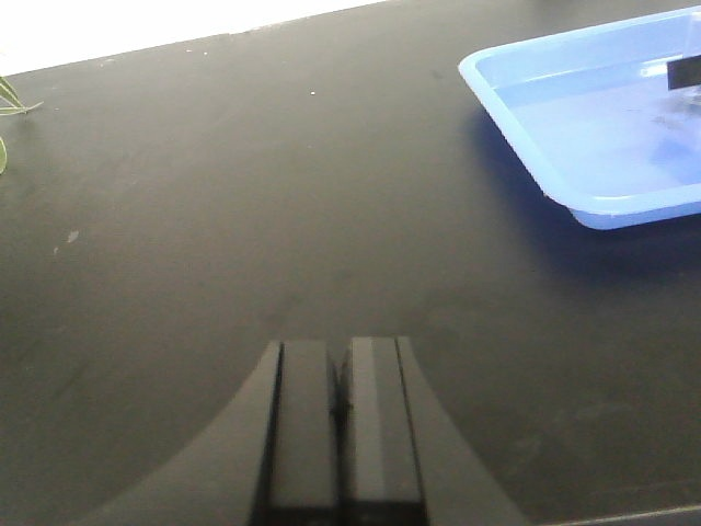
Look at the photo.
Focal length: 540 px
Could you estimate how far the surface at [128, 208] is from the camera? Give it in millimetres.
roughly 429 mm
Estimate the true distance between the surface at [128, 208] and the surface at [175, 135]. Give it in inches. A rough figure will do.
roughly 5 in
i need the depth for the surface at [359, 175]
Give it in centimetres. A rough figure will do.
roughly 41 cm
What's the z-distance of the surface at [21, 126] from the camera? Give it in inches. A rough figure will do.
roughly 24 in
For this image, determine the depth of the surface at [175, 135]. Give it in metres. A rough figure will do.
roughly 0.53 m
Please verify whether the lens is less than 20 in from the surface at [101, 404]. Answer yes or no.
yes
